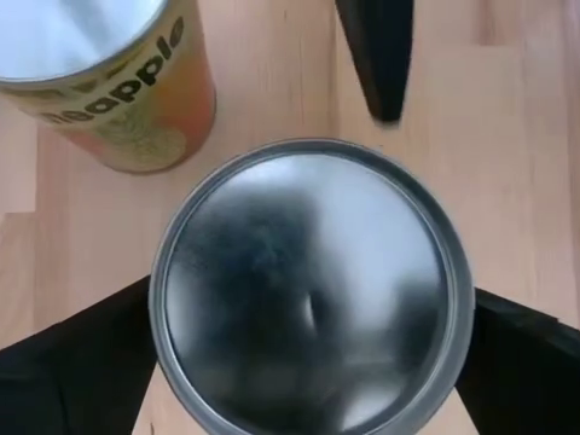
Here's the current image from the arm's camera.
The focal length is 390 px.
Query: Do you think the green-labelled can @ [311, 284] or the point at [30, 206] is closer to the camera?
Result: Closer: the green-labelled can @ [311, 284]
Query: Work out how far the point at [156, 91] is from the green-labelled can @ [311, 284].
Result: 2.7 in or so.
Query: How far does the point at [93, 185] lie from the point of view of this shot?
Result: About 6.8 in.
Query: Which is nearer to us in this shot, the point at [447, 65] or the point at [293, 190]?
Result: It looks like the point at [293, 190] is nearer.
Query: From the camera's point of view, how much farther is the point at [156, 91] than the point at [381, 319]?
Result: Close to 1.0 in.
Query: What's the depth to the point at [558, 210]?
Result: Maybe 7.7 in.
